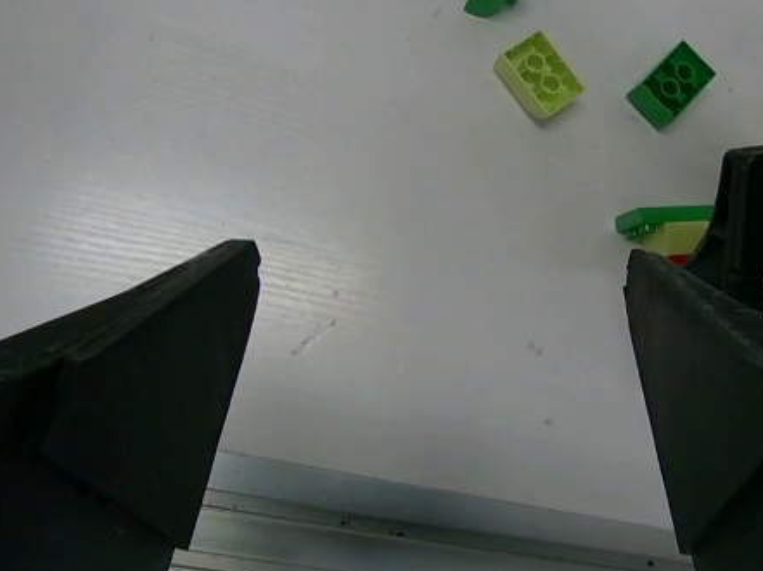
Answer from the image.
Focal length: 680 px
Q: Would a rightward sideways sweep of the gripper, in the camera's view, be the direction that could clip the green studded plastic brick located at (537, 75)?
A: yes
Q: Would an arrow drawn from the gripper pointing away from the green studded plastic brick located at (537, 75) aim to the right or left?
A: left
